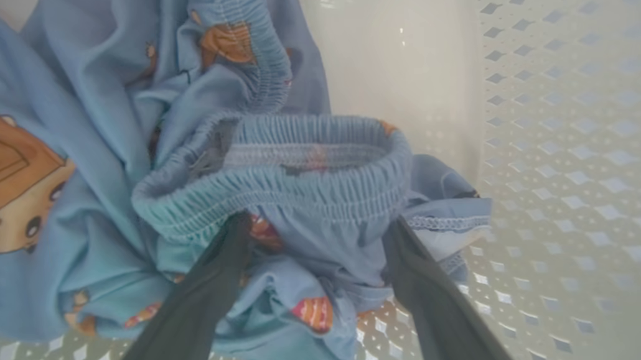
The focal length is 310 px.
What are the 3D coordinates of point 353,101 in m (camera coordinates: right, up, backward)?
(0.020, 0.046, -0.180)

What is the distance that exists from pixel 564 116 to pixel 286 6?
14.4 centimetres

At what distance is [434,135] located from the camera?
0.191 meters

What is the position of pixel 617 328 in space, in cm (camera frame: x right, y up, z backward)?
(11.3, -5.6, -10.7)

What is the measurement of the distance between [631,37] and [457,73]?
0.267 feet

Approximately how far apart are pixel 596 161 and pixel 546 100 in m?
0.038

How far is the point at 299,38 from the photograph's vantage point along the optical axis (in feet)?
0.506

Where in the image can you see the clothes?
(275, 171)

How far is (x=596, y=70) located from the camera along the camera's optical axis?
0.410 ft

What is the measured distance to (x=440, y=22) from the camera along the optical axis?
0.570 feet

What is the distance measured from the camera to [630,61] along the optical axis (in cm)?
11.2

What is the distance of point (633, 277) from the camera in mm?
112

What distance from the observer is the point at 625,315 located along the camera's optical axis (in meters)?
0.108

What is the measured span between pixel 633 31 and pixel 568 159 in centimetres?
5.8

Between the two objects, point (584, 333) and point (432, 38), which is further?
point (432, 38)

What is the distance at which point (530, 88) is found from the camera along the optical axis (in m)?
0.153

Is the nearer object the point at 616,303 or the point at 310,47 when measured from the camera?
the point at 616,303
